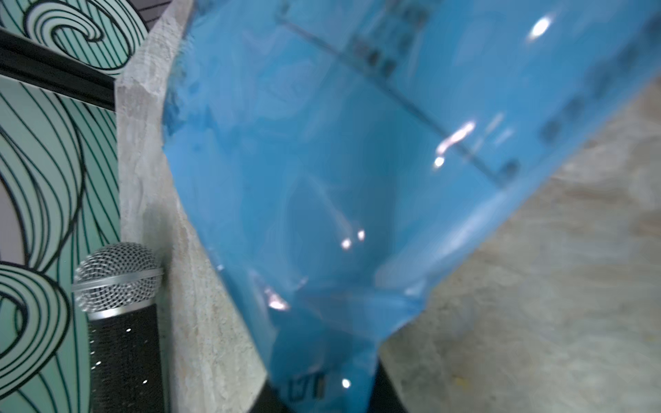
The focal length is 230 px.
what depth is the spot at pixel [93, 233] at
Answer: 27.2 centimeters.
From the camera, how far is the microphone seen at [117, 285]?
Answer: 15.3 centimeters.
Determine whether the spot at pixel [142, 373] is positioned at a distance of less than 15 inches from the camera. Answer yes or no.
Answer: Yes.
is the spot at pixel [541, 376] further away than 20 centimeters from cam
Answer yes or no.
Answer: No.
